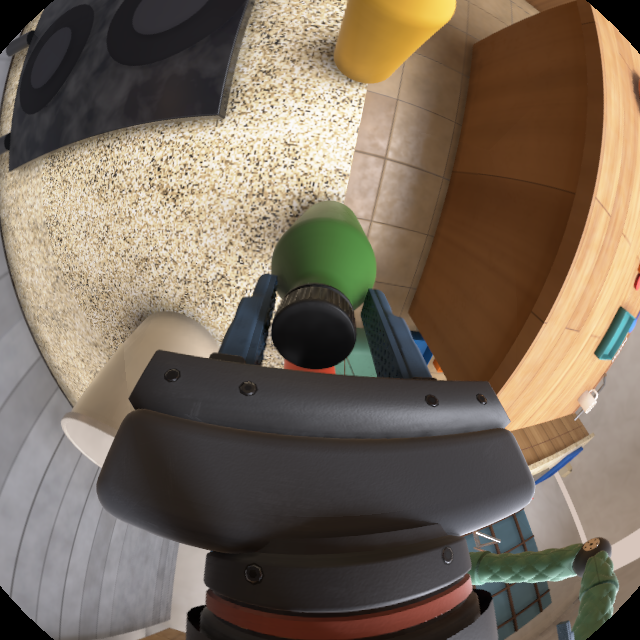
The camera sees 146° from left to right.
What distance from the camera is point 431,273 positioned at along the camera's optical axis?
3.942ft

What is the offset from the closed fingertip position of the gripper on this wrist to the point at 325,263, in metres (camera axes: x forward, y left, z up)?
(-0.031, -0.002, 0.013)

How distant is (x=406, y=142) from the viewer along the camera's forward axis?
92.4 centimetres

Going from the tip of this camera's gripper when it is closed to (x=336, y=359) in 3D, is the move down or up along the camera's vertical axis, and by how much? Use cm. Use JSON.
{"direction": "down", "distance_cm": 3.1}

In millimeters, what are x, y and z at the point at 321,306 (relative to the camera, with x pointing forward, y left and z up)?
(89, -1, 5)

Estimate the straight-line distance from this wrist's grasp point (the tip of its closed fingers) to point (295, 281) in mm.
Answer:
34

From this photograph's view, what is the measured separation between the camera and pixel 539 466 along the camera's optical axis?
1.22 metres

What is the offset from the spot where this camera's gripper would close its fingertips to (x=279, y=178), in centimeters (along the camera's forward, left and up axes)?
(9.8, 4.6, 14.5)

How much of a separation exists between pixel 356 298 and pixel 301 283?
0.04m

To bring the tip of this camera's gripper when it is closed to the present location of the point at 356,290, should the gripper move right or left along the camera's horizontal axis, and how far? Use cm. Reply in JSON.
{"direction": "right", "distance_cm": 1.9}

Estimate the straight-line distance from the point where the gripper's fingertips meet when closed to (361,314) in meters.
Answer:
0.03

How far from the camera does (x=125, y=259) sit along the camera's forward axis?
11.16 inches

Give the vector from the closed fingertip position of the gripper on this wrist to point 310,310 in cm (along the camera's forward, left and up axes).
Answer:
(-6.2, 0.4, -1.2)

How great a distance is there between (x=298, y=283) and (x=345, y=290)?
0.90 inches

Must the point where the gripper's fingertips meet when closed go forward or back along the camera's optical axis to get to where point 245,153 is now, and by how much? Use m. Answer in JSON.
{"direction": "forward", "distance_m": 0.079}

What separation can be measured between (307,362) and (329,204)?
171mm

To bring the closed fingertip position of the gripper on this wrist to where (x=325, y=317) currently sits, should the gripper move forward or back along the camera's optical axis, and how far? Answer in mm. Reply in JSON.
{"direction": "back", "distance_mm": 60}

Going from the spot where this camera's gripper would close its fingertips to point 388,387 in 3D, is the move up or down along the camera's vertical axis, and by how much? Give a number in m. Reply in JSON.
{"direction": "down", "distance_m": 0.034}

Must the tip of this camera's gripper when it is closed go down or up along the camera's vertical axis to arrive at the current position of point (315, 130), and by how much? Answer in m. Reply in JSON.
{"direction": "up", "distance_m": 0.194}

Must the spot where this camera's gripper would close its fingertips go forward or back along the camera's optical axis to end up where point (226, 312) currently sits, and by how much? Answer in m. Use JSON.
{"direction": "forward", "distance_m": 0.190}
